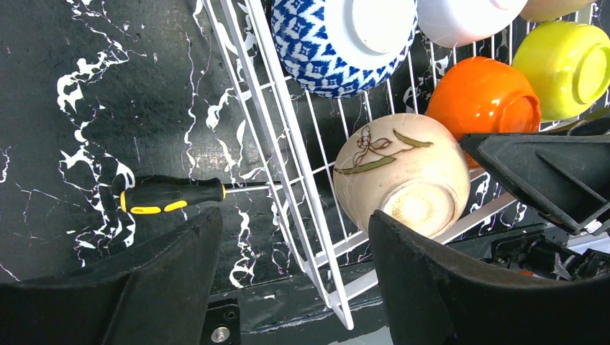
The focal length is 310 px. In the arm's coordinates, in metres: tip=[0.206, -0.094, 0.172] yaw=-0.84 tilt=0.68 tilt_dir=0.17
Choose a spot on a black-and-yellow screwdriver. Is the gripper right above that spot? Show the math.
Black-and-yellow screwdriver: pixel (153, 198)
Spot straight below the gripper: (228, 146)
Offset right in the picture ≈ -0.068 m
Offset up in the picture ≈ -0.032 m
Picture right, in the arm's axes = (cos(yaw), sin(yaw)) = (cos(-0.84), sin(-0.84)) = (0.667, -0.745)
Picture up, in the arm's axes = (-sin(yaw), cos(yaw)) = (0.745, 0.667)
Move = offset right × picture right + offset up × picture up = -0.068 × (0.667, -0.745) + (-0.032) × (0.745, 0.667) = (-0.069, 0.029) m
New position = tip + move = (0.206, -0.094) + (-0.069, 0.029) = (0.137, -0.065) m
Length of the move = √((-0.069)² + 0.029²) = 0.075 m
Lined up (within 0.02 m)? 0.075 ≥ 0.02, so no
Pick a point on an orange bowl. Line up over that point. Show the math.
Orange bowl: pixel (483, 100)
Spot straight below the gripper: (228, 146)
Offset right in the picture ≈ 0.206 m
Offset up in the picture ≈ 0.042 m
Picture right, in the arm's axes = (cos(yaw), sin(yaw)) = (cos(-0.84), sin(-0.84)) = (0.667, -0.745)
Picture up, in the arm's axes = (-sin(yaw), cos(yaw)) = (0.745, 0.667)
Move = offset right × picture right + offset up × picture up = 0.206 × (0.667, -0.745) + 0.042 × (0.745, 0.667) = (0.169, -0.125) m
New position = tip + move = (0.206, -0.094) + (0.169, -0.125) = (0.375, -0.219) m
Length of the move = √(0.169² + (-0.125)²) = 0.210 m
Lined up already (within 0.02 m)? 0.210 ≥ 0.02, so no
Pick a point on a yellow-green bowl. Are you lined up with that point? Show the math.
Yellow-green bowl: pixel (562, 57)
Spot straight below the gripper: (228, 146)
Offset right in the picture ≈ 0.311 m
Offset up in the picture ≈ 0.081 m
Picture right, in the arm's axes = (cos(yaw), sin(yaw)) = (cos(-0.84), sin(-0.84)) = (0.667, -0.745)
Picture up, in the arm's axes = (-sin(yaw), cos(yaw)) = (0.745, 0.667)
Move = offset right × picture right + offset up × picture up = 0.311 × (0.667, -0.745) + 0.081 × (0.745, 0.667) = (0.268, -0.178) m
New position = tip + move = (0.206, -0.094) + (0.268, -0.178) = (0.474, -0.272) m
Length of the move = √(0.268² + (-0.178)²) = 0.322 m
Lined up (within 0.02 m)? 0.322 ≥ 0.02, so no
